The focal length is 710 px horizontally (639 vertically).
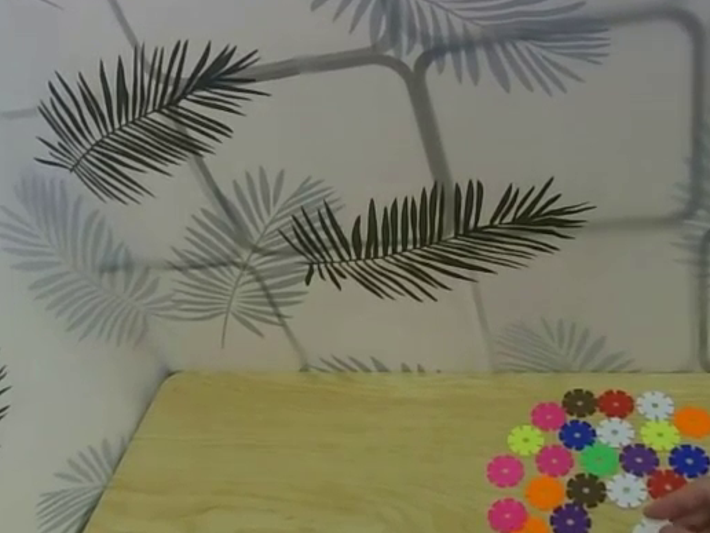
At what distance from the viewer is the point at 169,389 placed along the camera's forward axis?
2.711ft

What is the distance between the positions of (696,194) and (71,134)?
0.50 m

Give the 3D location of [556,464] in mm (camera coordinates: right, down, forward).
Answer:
(178, 191, 629)

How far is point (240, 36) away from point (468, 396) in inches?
16.89

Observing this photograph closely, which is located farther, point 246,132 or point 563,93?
point 246,132

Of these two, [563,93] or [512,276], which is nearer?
[563,93]

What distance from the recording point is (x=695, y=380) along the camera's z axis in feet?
2.14

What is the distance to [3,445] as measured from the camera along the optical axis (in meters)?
0.66

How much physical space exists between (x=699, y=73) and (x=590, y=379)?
0.35m

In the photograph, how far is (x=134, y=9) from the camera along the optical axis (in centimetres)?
49.4

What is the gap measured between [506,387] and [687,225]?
0.831 ft

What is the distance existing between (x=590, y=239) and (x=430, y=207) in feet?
0.45

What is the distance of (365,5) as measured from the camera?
461 millimetres

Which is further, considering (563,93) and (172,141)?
(172,141)

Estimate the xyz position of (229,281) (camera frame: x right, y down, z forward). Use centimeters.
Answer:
(-12.0, 1.5, 70.3)

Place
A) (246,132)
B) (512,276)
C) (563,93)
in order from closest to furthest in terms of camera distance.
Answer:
1. (563,93)
2. (246,132)
3. (512,276)

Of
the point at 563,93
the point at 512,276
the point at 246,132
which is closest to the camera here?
the point at 563,93

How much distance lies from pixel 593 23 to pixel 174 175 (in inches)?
14.23

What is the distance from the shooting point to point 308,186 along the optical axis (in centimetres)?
59.4

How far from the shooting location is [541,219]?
568mm

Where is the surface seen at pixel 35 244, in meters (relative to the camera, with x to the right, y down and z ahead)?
(-0.288, -0.024, 0.668)

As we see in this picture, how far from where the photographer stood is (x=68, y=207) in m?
0.67

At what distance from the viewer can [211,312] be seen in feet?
2.46
